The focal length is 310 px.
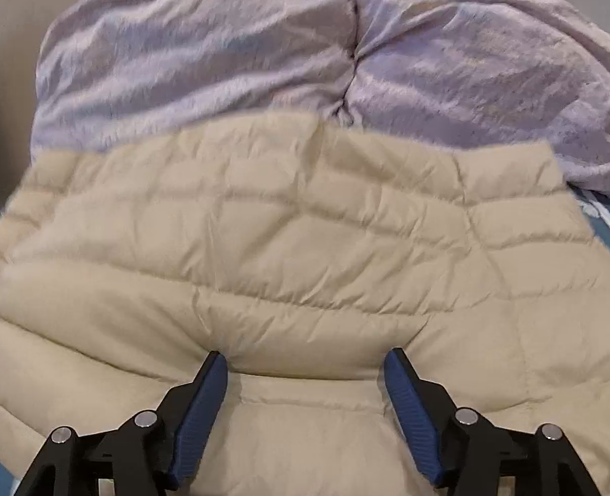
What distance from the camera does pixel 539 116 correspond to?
284 millimetres

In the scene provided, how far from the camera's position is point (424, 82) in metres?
0.326

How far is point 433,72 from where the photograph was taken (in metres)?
0.313

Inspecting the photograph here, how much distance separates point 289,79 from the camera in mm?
359

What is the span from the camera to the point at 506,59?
0.263 metres

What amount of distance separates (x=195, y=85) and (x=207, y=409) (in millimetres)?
421

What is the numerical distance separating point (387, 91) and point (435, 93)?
61mm

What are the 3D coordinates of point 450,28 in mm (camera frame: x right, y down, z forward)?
(171, -270, 275)

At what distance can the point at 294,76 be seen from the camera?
0.359m

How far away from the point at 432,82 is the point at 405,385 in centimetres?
36.0

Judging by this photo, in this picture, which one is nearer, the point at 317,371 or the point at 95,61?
the point at 317,371

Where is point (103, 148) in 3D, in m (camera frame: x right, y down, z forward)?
(-0.320, -0.167, 0.404)

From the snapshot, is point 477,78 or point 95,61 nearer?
point 477,78

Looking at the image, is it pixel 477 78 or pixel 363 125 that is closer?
pixel 477 78

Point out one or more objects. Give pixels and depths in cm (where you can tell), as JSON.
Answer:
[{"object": "duvet", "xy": [205, 60], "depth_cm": 35.2}, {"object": "jacket", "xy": [307, 252]}]

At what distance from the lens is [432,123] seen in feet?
1.124

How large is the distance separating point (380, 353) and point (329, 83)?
36.8cm

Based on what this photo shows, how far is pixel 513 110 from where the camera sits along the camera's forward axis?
0.295m
